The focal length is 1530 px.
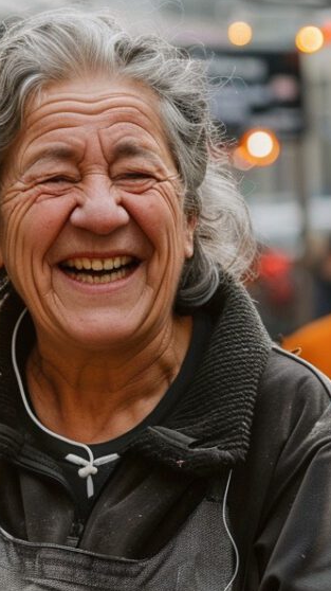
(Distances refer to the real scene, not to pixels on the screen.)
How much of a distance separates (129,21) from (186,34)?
128 inches

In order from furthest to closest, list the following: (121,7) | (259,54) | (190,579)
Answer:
(259,54), (121,7), (190,579)

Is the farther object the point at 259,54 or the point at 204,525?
the point at 259,54

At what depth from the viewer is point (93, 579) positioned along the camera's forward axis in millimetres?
1764

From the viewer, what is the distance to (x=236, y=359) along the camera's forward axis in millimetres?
1885

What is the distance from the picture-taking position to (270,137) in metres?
6.74

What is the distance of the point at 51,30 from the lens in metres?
1.97

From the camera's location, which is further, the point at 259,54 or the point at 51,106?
the point at 259,54

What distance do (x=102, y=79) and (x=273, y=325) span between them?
0.83 metres

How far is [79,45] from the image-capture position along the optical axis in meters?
1.93

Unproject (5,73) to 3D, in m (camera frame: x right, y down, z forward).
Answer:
(-0.20, -0.28, 1.95)

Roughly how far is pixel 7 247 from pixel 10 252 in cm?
1

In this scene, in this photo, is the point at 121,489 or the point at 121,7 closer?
the point at 121,489

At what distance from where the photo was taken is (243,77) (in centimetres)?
659

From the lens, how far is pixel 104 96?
1.90m

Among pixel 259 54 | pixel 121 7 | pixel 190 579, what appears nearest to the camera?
pixel 190 579

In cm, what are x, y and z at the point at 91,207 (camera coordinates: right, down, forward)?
(-9, -11, 184)

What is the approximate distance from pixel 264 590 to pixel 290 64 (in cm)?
524

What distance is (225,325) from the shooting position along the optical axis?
6.37ft

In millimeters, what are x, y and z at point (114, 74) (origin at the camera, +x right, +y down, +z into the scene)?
(-63, -273, 1917)

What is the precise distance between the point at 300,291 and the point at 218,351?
6799 millimetres

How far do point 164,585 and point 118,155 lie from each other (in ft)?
1.71

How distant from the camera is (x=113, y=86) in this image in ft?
6.27
